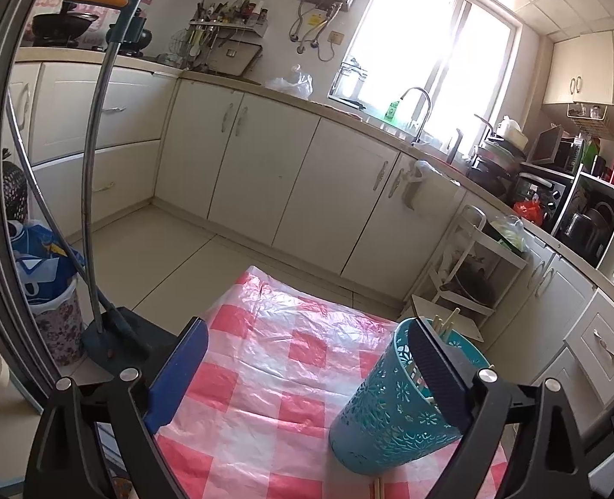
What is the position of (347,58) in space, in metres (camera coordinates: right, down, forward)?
(0.263, -1.220, 1.353)

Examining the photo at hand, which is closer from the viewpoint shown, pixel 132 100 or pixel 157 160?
pixel 132 100

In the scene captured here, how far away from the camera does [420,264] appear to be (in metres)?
1.23

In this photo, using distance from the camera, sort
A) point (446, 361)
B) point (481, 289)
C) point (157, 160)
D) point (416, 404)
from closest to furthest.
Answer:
point (446, 361)
point (416, 404)
point (481, 289)
point (157, 160)

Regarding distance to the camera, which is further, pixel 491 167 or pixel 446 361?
pixel 491 167

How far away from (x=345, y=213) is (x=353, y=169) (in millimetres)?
206

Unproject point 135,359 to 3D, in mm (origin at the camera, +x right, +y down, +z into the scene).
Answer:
(-453, 293, 547)

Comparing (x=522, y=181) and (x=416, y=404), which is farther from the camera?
(x=522, y=181)

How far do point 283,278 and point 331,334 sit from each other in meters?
0.86

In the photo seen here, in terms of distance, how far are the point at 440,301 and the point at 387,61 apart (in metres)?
1.49

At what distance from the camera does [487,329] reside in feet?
3.37

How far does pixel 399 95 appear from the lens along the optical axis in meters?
1.44

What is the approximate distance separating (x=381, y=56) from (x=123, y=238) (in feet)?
6.00

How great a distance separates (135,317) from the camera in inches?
27.58

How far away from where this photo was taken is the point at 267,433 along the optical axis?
23.1 cm

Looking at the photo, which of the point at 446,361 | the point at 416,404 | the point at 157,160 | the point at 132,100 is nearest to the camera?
the point at 446,361

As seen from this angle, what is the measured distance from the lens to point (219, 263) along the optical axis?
1174 mm

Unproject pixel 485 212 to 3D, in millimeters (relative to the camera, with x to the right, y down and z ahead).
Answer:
(871, -176, 1071)

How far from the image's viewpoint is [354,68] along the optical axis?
1.38 m

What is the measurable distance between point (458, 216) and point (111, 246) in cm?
157.5

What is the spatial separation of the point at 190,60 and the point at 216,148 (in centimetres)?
81.2

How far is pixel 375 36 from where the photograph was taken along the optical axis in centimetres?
127.5

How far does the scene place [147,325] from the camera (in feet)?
2.30
